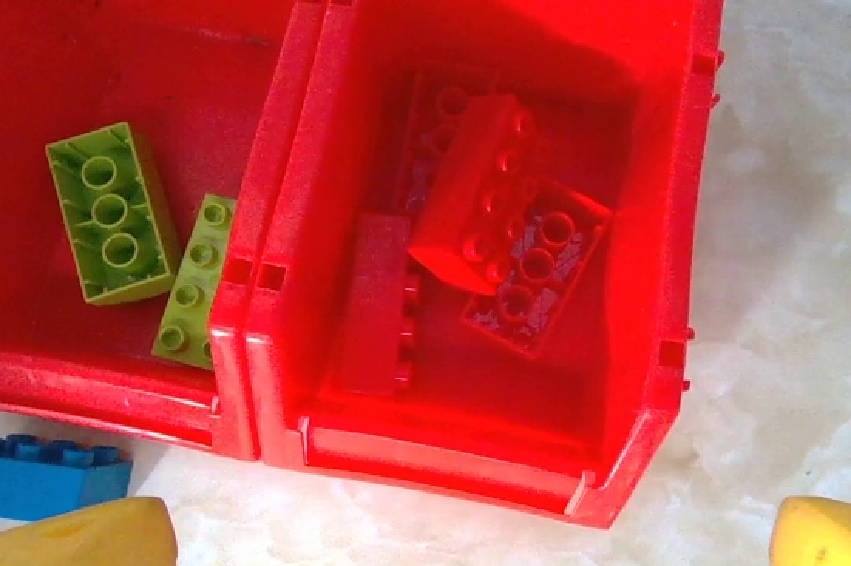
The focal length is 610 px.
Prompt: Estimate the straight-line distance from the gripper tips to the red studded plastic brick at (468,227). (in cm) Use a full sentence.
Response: From the end effector fingertips to the red studded plastic brick at (468,227) it is 12.0cm.

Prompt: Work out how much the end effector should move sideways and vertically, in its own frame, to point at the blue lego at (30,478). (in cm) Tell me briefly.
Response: Move the gripper 14.9cm left and 7.0cm down.

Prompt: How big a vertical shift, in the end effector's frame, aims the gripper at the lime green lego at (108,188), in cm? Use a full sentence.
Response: The up/down move of the end effector in its own frame that lines it up with the lime green lego at (108,188) is 1.1cm up.

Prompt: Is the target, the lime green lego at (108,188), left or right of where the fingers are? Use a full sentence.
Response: Measured against the claw, the lime green lego at (108,188) lies left.

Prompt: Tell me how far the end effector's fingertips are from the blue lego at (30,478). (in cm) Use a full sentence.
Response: From the fingertips, the distance to the blue lego at (30,478) comes to 18.6cm.

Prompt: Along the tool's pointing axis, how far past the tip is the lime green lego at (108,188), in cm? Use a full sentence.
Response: Depth-wise, along the approach, the lime green lego at (108,188) lies in front of the fingers by 15.5cm.

